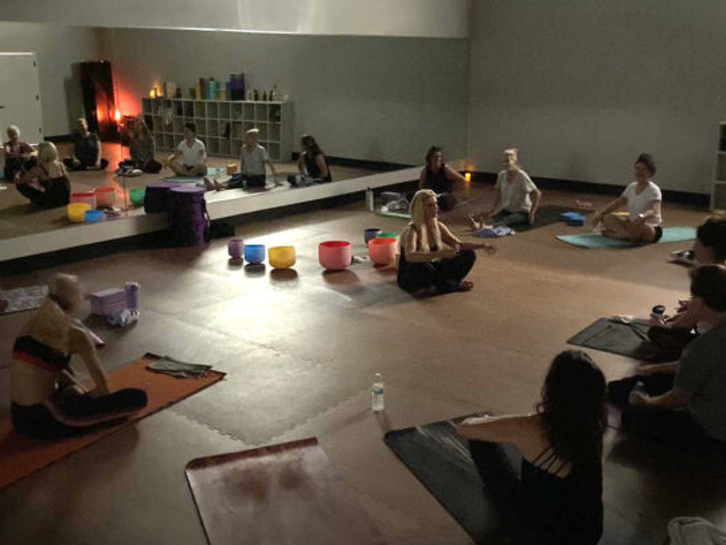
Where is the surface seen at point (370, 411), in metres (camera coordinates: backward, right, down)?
(-4.41, 0.04, 0.81)

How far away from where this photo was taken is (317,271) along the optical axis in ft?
24.2

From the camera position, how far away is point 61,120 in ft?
28.5

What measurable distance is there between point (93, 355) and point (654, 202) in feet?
21.0

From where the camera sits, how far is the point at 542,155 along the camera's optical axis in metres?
11.8

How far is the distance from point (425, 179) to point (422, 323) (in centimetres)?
431

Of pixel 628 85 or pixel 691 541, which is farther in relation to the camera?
pixel 628 85

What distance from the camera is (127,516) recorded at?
11.3 feet

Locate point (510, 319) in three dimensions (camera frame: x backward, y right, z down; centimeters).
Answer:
(-594, 116, 37)

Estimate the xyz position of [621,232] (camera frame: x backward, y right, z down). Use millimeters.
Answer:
(-8298, 2867, -448)

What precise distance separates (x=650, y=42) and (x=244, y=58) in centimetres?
574

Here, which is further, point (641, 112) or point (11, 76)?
point (641, 112)

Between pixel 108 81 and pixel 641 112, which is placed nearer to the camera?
pixel 108 81

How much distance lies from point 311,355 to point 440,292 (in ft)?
5.90

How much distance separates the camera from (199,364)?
5103mm

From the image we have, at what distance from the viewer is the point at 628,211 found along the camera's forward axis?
8.61 meters

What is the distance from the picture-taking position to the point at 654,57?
34.2ft

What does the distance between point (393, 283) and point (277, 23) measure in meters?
3.84

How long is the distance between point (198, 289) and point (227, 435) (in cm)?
285

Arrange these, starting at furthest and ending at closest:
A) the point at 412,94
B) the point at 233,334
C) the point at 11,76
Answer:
the point at 412,94, the point at 11,76, the point at 233,334

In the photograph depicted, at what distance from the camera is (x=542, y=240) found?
27.8ft

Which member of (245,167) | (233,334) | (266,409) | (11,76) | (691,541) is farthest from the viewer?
(245,167)

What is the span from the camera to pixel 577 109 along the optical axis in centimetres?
1129
